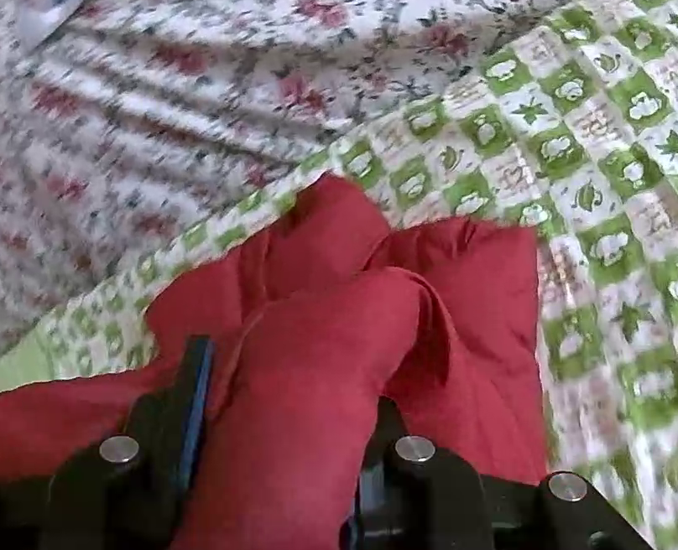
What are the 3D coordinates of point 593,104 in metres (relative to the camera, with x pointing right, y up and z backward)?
(0.196, 0.120, -0.338)

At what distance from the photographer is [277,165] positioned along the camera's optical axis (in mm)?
511

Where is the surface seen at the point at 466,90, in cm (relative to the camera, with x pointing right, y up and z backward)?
(11.3, 15.3, -41.2)

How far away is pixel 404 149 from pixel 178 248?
27.3 cm

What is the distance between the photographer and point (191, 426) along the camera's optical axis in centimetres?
9.0

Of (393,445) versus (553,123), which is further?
(553,123)

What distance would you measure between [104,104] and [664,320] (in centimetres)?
49.5

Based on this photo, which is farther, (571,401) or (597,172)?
(597,172)

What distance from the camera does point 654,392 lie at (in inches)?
9.11

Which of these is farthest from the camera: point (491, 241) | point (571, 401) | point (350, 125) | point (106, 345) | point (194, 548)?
point (106, 345)

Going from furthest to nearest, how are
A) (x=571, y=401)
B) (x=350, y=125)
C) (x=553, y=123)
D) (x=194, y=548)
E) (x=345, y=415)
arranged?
(x=350, y=125)
(x=553, y=123)
(x=571, y=401)
(x=345, y=415)
(x=194, y=548)

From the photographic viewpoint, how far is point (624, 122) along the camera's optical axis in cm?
31.7

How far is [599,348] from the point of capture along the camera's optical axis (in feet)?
0.881

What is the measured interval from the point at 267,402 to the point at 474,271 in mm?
220

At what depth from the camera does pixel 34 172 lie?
1.584 feet

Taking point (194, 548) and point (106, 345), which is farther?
point (106, 345)

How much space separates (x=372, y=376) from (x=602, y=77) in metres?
0.352

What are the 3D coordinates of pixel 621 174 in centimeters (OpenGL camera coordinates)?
(19.3, 6.0, -30.6)

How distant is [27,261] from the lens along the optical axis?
0.595m

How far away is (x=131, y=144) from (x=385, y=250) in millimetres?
280

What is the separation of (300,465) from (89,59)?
1.541ft

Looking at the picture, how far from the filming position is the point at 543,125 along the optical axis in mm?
363

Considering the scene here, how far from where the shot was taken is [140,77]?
42.9cm
